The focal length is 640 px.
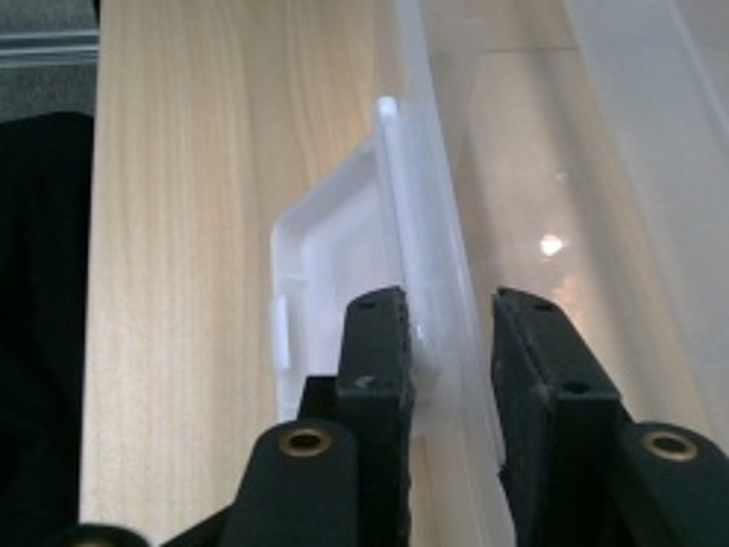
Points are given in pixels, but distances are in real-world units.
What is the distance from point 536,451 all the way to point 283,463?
0.03 m

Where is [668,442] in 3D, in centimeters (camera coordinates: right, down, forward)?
(3.4, 1.9, 7.0)

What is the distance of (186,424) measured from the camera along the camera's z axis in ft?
0.65

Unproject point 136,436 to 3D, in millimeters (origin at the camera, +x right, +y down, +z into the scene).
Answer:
(-69, 50, 195)

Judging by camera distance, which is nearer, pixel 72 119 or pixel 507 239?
pixel 507 239

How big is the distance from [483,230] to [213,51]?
14.3 centimetres

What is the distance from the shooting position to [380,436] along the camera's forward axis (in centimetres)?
7.6

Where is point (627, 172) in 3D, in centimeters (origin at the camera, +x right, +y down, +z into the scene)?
(10.5, -4.0, 25.3)

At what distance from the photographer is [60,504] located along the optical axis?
262 millimetres

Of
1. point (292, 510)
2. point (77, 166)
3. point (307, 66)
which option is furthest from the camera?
point (77, 166)

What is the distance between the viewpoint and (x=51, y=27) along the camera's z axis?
126.7cm

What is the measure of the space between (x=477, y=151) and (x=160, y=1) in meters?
0.16

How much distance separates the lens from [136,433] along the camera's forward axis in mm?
196

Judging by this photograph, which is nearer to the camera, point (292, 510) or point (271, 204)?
point (292, 510)

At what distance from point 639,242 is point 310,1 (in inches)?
7.18

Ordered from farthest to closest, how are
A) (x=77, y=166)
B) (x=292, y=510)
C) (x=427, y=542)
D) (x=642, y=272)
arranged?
(x=77, y=166) > (x=642, y=272) > (x=427, y=542) > (x=292, y=510)

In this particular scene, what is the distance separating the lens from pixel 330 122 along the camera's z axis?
0.26 metres

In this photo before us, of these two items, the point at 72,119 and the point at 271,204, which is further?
the point at 72,119

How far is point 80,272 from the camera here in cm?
30.4

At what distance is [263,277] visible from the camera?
225 mm

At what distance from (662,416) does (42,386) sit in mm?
252

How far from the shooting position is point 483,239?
23.6cm

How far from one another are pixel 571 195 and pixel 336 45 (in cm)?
12.2
